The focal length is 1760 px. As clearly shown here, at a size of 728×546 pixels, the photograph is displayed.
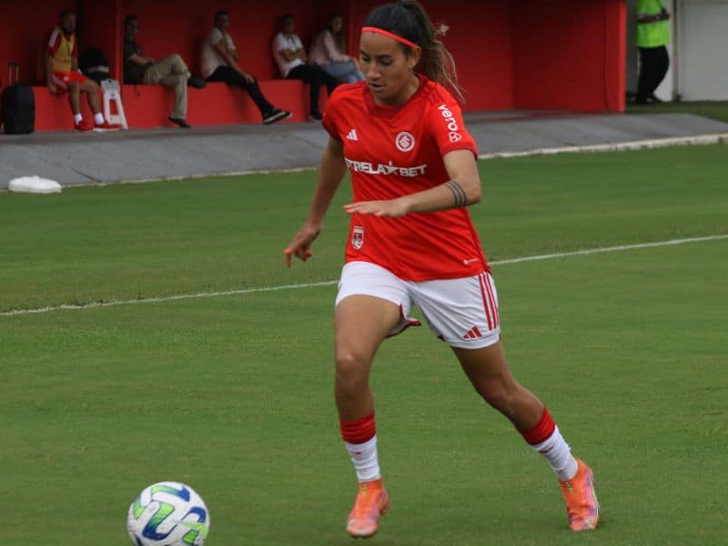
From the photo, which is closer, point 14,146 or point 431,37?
point 431,37

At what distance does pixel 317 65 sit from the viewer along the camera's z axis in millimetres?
31546

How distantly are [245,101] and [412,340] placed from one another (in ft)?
66.7

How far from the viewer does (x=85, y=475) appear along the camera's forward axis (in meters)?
7.42

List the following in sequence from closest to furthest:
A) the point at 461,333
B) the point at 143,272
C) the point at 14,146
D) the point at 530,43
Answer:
the point at 461,333 < the point at 143,272 < the point at 14,146 < the point at 530,43

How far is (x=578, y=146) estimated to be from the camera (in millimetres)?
30841

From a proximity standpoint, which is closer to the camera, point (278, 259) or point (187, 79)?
point (278, 259)

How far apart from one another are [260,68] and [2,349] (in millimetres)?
22805

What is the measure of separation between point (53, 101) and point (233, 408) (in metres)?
20.0

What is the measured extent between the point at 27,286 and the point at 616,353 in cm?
533

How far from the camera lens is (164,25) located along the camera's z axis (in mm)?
31459

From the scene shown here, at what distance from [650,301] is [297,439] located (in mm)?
5550

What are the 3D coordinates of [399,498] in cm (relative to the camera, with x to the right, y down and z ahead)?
(14, 90, 707)

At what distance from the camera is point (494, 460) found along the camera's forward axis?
25.7 feet

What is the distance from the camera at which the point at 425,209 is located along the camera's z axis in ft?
19.7

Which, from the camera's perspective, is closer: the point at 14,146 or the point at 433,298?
the point at 433,298

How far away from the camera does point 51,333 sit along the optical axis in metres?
11.6

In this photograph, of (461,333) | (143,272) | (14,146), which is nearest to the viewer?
(461,333)

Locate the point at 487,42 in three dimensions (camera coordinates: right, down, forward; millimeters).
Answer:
(2665, -4986, 38092)

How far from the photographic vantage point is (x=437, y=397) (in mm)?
9402

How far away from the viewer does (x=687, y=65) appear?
4280cm

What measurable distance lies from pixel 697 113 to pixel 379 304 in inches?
1210

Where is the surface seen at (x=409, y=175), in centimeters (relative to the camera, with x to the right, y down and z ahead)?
(17, -36, 648)
